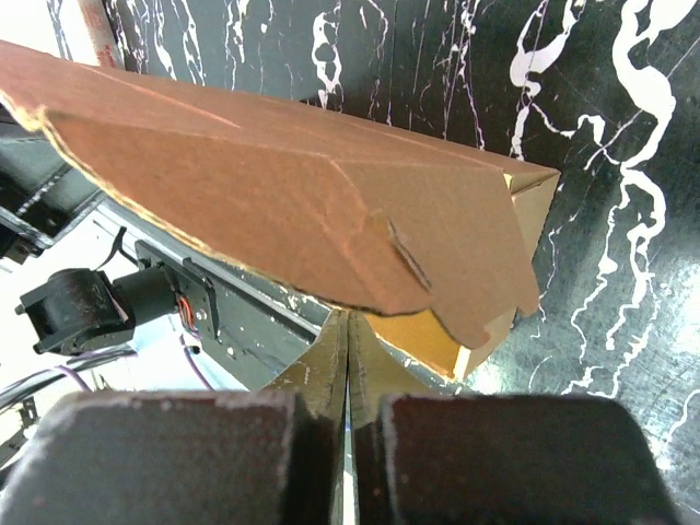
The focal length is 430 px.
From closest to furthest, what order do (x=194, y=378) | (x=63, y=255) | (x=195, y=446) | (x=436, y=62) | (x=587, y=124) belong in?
(x=195, y=446), (x=587, y=124), (x=436, y=62), (x=194, y=378), (x=63, y=255)

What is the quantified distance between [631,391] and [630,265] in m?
0.06

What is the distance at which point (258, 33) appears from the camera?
29.3 centimetres

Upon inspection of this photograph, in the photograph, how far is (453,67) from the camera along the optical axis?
0.20 metres

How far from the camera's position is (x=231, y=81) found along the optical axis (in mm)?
332

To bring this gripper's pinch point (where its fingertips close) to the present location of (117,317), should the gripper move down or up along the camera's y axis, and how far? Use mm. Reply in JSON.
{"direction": "down", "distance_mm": 35}

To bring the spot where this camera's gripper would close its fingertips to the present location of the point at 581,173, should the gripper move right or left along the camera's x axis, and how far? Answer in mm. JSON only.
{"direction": "right", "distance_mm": 98}

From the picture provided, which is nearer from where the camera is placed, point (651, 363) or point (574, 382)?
point (651, 363)

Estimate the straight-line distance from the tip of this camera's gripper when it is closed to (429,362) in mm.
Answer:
81

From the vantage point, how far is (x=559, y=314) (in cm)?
20.7

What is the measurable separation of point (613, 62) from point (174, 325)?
58.9cm

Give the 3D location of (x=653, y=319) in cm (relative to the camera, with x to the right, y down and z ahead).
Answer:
(12.6, 2.2, 17.9)

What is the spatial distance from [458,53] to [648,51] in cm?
7.8

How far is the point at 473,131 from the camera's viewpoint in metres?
0.21

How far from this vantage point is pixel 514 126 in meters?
0.19

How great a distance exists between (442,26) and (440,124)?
1.75 inches

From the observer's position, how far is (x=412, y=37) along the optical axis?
214 millimetres

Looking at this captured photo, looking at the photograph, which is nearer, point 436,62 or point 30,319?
point 436,62

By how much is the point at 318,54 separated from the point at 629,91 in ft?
0.57

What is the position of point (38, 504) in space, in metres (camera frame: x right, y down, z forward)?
(-0.022, 0.016, 0.029)

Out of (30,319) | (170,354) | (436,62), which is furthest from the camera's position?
(170,354)

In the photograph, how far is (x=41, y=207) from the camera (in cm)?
23.3

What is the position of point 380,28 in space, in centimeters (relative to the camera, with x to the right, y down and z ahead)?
(1.4, -12.6, 22.6)

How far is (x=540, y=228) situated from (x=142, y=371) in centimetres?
82.7

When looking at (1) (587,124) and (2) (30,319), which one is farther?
(2) (30,319)

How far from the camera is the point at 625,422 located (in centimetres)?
3.3

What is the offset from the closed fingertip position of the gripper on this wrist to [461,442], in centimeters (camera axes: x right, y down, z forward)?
(1.0, -0.6, -11.6)
